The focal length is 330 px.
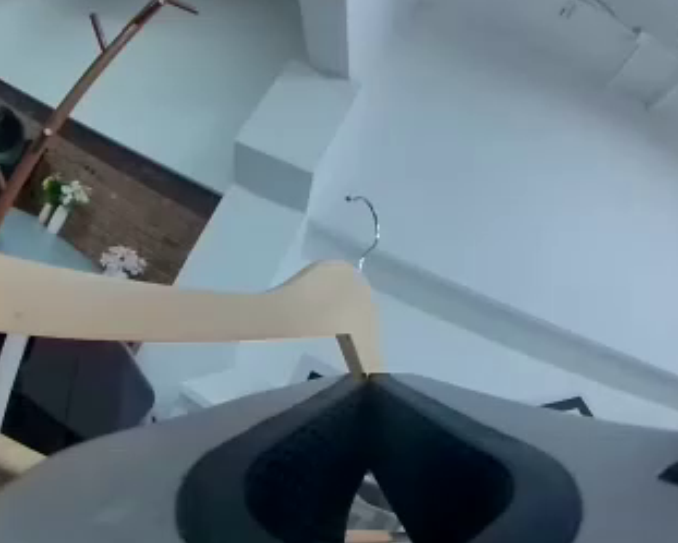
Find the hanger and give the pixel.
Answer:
(29,288)

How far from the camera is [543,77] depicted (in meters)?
1.528

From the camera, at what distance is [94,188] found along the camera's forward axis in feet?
5.689

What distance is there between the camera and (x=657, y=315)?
127.8 cm

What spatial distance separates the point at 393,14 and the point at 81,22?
2.716 m

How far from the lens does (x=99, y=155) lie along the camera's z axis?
1774 mm

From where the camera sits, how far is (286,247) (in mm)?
1422

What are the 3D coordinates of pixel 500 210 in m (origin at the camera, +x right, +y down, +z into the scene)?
(0.757, -0.271, 1.420)

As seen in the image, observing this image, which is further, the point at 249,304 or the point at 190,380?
the point at 190,380

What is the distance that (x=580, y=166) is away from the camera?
4.686ft

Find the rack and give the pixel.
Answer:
(86,70)

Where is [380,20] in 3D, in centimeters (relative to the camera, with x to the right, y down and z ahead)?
(19.5, -121.9, 131.3)

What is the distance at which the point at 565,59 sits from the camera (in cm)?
153.5

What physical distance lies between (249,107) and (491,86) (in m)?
1.381

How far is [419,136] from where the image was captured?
1.505 metres

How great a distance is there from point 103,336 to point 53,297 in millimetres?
18

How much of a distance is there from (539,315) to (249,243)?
52.15 inches

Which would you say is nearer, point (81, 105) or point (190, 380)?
point (190, 380)

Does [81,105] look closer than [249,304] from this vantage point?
No
